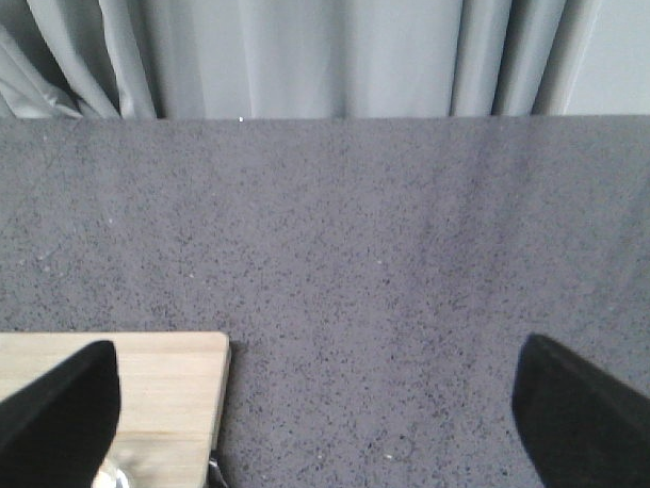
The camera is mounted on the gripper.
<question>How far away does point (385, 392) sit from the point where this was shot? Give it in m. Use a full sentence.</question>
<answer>The distance between the camera and point (385, 392) comes out to 0.344 meters.</answer>
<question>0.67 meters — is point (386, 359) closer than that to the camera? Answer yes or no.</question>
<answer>yes</answer>
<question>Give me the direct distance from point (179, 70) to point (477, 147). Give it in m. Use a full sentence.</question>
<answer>Measured point to point, point (179, 70) and point (477, 147) are 0.352 meters apart.</answer>
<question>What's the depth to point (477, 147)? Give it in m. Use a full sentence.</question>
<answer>From the lens, point (477, 147) is about 0.562 meters away.</answer>
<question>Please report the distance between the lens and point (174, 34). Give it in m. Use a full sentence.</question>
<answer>From where the picture was taken, point (174, 34) is about 0.583 meters away.</answer>
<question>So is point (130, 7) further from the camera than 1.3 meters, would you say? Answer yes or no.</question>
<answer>no</answer>
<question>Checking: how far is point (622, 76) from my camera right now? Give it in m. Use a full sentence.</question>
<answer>In camera coordinates, point (622, 76) has a depth of 0.582 meters.</answer>
